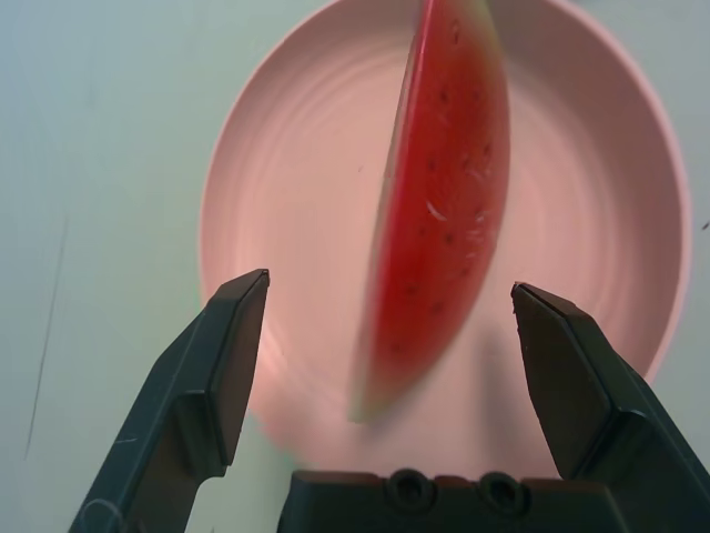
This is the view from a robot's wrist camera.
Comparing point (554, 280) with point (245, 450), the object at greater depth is point (245, 450).
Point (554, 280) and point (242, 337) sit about 106 mm from each other.
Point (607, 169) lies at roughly 139 mm from the camera.
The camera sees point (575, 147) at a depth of 144 mm.
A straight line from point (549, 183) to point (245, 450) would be 179 mm long.
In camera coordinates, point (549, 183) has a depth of 149 mm.
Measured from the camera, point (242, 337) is 98 mm away.
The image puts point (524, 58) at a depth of 146 mm.
